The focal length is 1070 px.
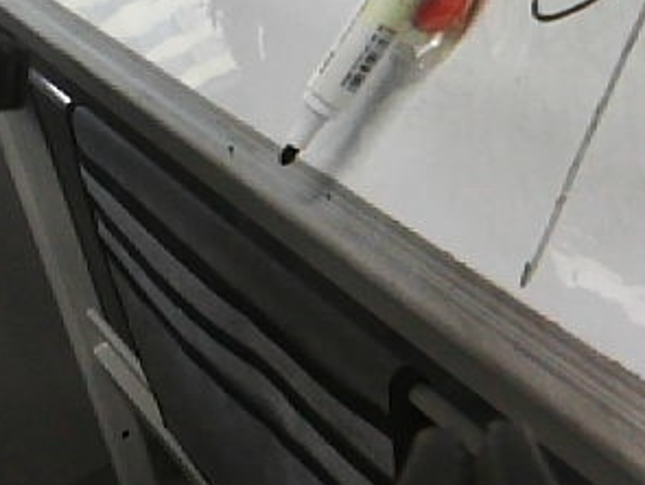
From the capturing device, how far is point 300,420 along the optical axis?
0.529 m

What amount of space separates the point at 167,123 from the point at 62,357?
0.908 meters

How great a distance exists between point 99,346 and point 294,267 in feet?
2.326

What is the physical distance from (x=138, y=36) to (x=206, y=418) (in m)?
0.315

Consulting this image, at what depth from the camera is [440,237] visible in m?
0.316

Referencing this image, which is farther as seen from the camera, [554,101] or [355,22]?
[355,22]

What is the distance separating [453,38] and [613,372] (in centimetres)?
12.7

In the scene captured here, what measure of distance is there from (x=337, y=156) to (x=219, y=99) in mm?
84

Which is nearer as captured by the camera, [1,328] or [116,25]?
[116,25]

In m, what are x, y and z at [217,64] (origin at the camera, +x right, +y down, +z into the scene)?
(-0.041, -0.071, 0.436)

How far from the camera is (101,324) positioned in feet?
3.566

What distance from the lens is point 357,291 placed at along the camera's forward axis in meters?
0.345

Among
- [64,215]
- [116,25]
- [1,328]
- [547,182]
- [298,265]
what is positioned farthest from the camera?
[1,328]

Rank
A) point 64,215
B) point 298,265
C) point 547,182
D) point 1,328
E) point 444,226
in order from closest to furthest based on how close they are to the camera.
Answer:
point 547,182
point 444,226
point 298,265
point 64,215
point 1,328

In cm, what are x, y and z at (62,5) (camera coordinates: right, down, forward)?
(-12.9, -12.0, 56.3)

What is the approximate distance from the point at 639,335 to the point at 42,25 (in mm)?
399

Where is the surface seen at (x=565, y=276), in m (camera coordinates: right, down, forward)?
(0.064, 0.009, 0.278)

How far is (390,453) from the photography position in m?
0.432

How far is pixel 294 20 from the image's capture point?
0.403 meters

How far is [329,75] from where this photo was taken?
13.18 inches

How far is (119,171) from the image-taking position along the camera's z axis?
59.3cm

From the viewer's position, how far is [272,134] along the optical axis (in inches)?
15.56

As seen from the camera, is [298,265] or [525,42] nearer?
[525,42]
